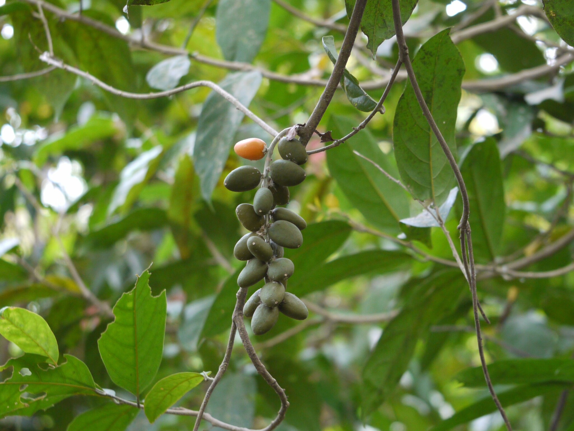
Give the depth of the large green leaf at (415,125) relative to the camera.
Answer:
approx. 50.0 cm
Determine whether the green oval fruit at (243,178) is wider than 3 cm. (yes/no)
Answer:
no
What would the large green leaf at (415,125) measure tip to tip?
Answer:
approx. 11.5 cm
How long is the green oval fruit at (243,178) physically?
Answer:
approx. 2.1 cm
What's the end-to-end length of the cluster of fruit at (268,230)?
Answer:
approx. 10.0 cm
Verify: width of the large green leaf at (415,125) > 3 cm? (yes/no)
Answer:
yes
